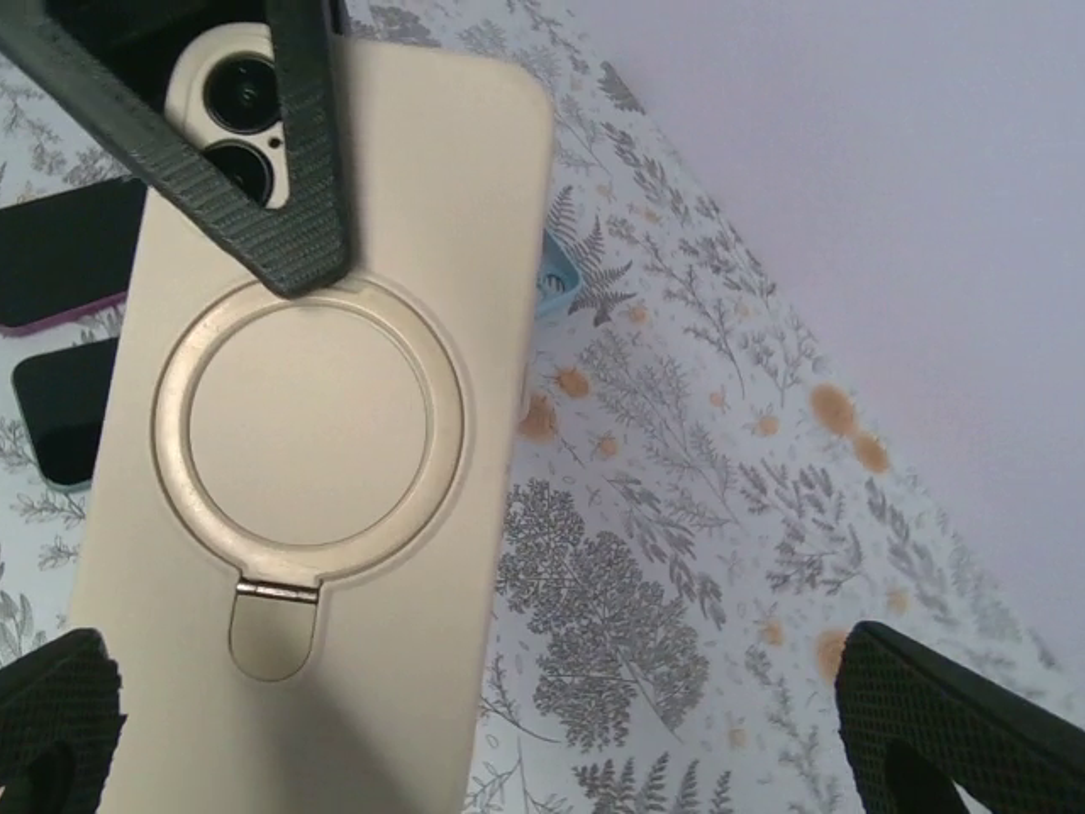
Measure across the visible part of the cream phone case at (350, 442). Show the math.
Physical size: about 7.4 cm
Edge pixels: (109, 409), (507, 464)
Size in pixels = sqrt((507 - 109)^2 + (464 - 409)^2) = 402 px
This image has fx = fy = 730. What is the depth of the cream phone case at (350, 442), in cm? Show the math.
Depth = focal length * physical size / size in pixels = 730 * 7.4 / 402 = 13.4 cm
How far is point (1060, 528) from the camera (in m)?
0.46
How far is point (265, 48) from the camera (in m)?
0.14
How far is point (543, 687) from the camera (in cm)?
36.7
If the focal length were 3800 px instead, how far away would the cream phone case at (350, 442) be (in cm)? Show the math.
Depth = focal length * physical size / size in pixels = 3800 * 7.4 / 402 = 70.0 cm
